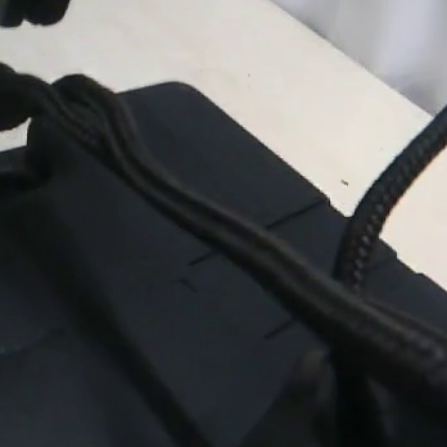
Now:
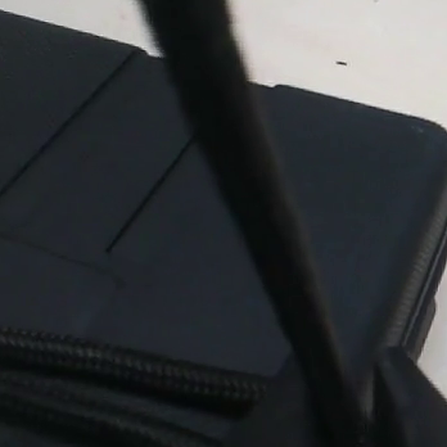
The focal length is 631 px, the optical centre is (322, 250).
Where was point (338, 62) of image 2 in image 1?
[342, 181]
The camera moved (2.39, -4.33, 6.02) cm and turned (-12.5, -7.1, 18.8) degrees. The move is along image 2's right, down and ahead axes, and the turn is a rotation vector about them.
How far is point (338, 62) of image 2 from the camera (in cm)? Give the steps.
Same point in image 1: (342, 181)
Lens distortion: small
With the camera's turn undone = (342, 181) rotated by (12.5, 7.1, -18.8) degrees = (375, 21)
Disparity in y = 21 - 62 = -41 px
Pixels from centre = 21 - 250 = -229 px
Depth = (focal length * move down - pixels from centre * move ahead) / disparity = (631 * (-4.33) - (-229) * 6.02) / (-41) = (-2732.23 - (-1378.58)) / (-41) = -1353.65 / (-41) = 33.0 cm
